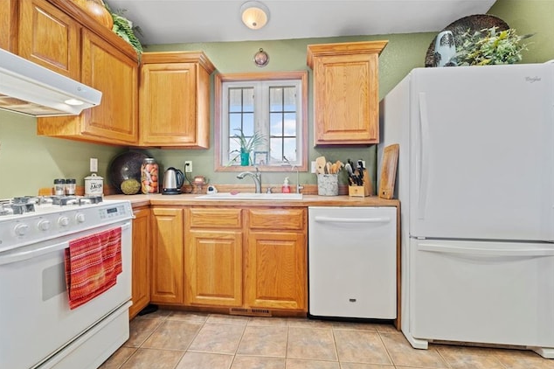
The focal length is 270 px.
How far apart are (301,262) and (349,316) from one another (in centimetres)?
51

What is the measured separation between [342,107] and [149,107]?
1.68m

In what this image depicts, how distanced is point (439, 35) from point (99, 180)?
2992mm

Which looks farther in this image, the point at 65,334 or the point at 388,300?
the point at 388,300

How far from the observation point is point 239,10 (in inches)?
93.7

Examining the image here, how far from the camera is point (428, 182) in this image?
1.66 metres

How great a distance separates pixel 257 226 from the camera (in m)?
2.00

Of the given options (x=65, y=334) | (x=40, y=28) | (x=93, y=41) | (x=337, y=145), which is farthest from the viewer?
(x=337, y=145)

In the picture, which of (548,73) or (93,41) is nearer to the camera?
(548,73)

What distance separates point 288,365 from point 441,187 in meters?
1.38

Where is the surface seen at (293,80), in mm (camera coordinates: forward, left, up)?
(2684, -159, 1021)

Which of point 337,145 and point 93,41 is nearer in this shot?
point 93,41

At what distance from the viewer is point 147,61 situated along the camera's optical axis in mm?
2395

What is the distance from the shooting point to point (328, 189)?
240 centimetres

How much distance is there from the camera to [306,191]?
102 inches

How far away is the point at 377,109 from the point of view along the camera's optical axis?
219cm

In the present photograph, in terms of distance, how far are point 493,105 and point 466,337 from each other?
1.41 m

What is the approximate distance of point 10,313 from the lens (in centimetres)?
105

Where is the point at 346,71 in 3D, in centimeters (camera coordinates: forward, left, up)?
(222, -57, 92)

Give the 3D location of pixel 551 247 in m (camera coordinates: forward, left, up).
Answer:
(1.59, -1.60, -0.37)

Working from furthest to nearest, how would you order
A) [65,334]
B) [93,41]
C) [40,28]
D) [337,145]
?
1. [337,145]
2. [93,41]
3. [40,28]
4. [65,334]

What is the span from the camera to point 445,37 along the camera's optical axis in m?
2.13

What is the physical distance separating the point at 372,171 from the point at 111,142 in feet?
7.43
